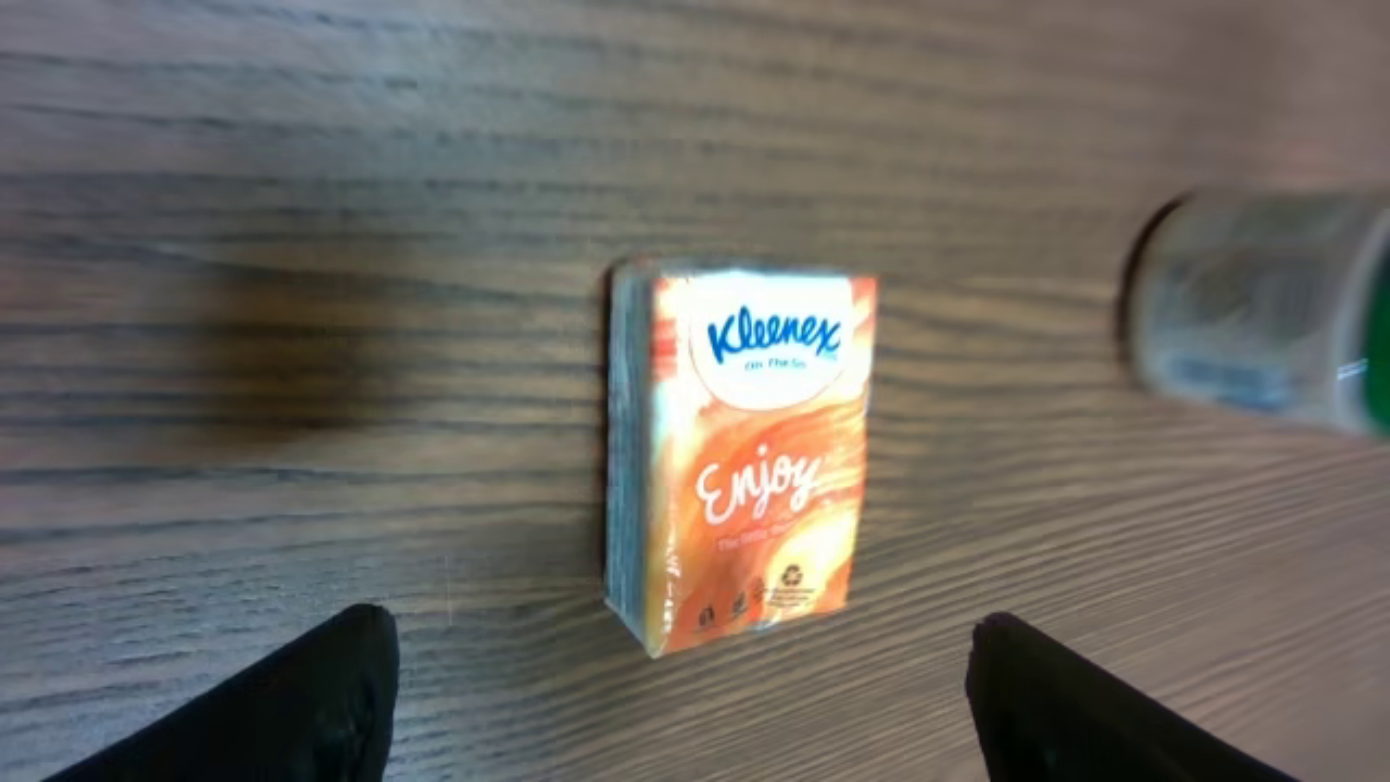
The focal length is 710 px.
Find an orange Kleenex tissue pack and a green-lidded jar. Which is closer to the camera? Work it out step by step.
Orange Kleenex tissue pack: pixel (741, 348), depth ≈ 13.1 cm
Green-lidded jar: pixel (1256, 285), depth ≈ 19.7 cm
Compare the depths: 13.1 < 19.7
Answer: orange Kleenex tissue pack
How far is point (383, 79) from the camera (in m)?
0.118
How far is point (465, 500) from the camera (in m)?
0.139
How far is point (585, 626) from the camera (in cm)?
15.7
